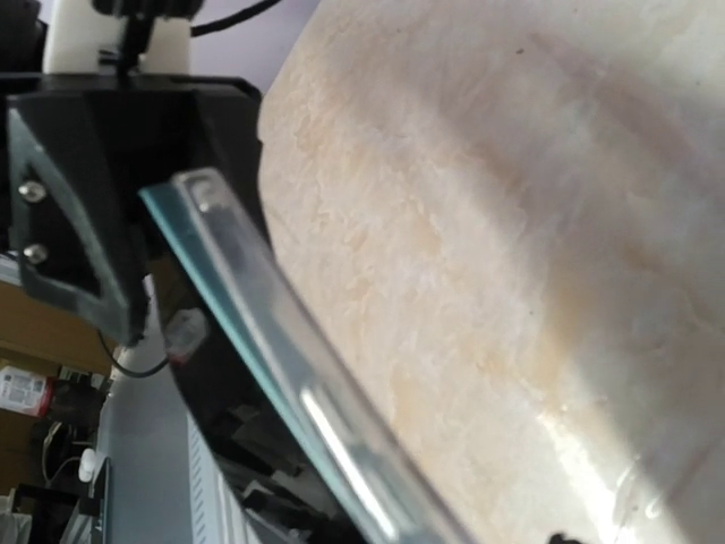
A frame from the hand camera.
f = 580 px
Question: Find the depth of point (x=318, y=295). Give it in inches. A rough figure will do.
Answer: Point (x=318, y=295) lies at roughly 15in from the camera.

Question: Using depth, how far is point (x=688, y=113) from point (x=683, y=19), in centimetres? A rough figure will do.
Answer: Point (x=688, y=113) and point (x=683, y=19) sit about 4cm from each other.

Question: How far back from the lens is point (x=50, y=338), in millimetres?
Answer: Point (x=50, y=338) has a depth from the camera of 1614mm.

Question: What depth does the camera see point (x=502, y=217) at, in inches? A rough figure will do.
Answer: From the lens, point (x=502, y=217) is about 10in away.

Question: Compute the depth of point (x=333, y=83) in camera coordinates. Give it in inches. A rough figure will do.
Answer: The z-distance from the camera to point (x=333, y=83) is 19in.

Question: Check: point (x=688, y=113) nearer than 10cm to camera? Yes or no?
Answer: No.

